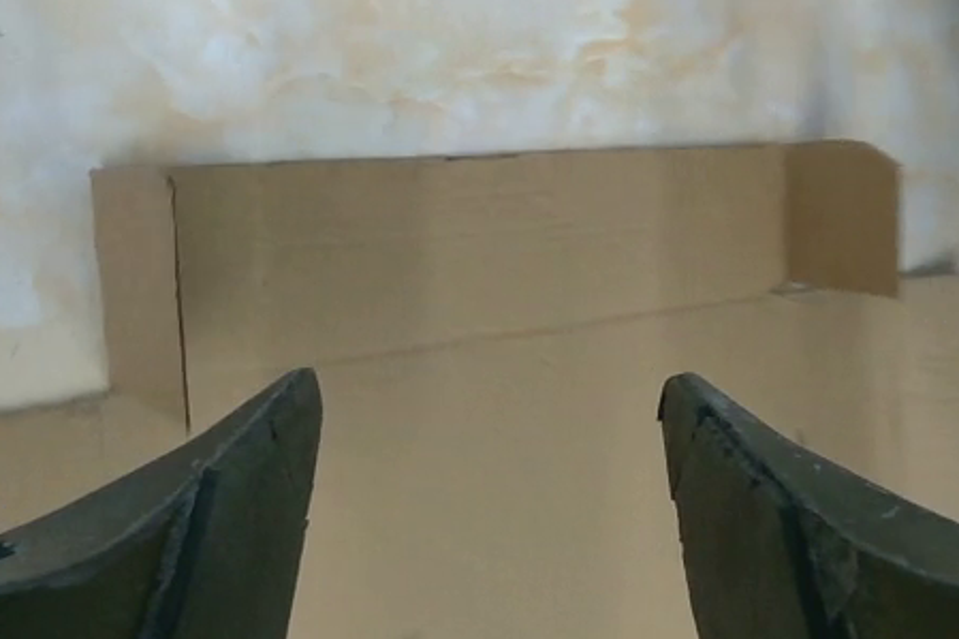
Query: Work out how far left or right the box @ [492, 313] is from the claw. [centimeters]
Result: 0.3 left
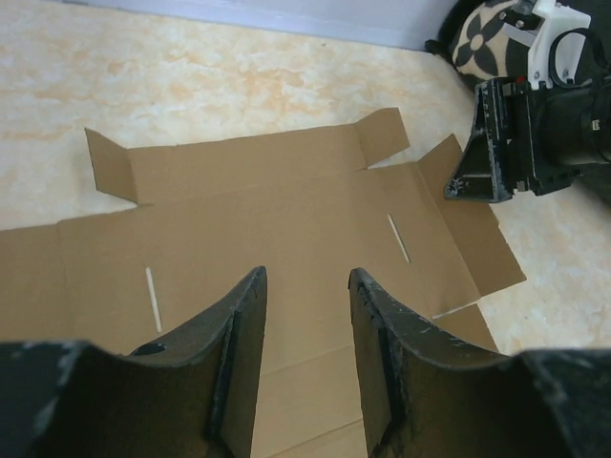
Query: Work out how far left or right the box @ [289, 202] is from the claw. [centimeters]
Result: 2.5 left
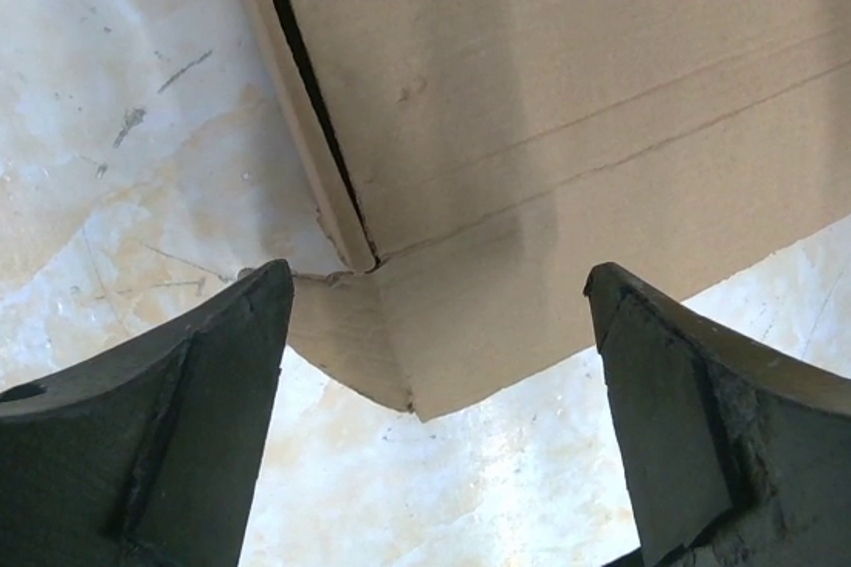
Query: Work out how far left or right the box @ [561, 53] is from the claw. [centimeters]
Result: 2.9 right
